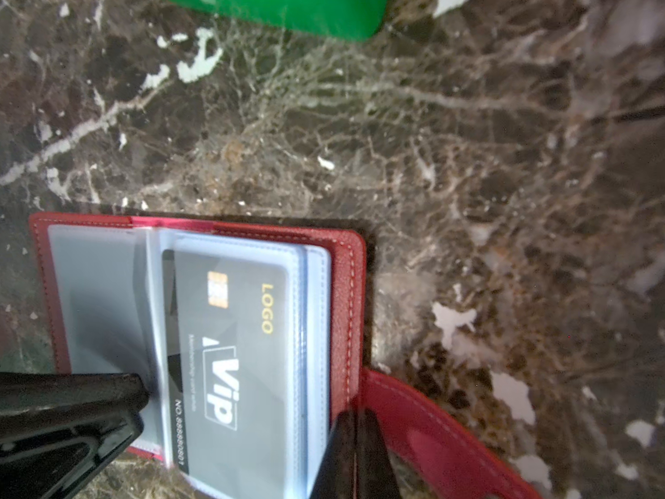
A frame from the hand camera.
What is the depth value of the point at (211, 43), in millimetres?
It's roughly 109 millimetres from the lens.
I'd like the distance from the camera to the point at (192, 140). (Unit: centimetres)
It's 11.7 centimetres away.
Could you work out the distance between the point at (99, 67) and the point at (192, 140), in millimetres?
About 58 millimetres, straight-line.
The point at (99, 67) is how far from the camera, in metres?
0.134 metres or so.
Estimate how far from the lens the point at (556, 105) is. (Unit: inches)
2.7 inches.
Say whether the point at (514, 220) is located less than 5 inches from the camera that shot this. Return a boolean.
True
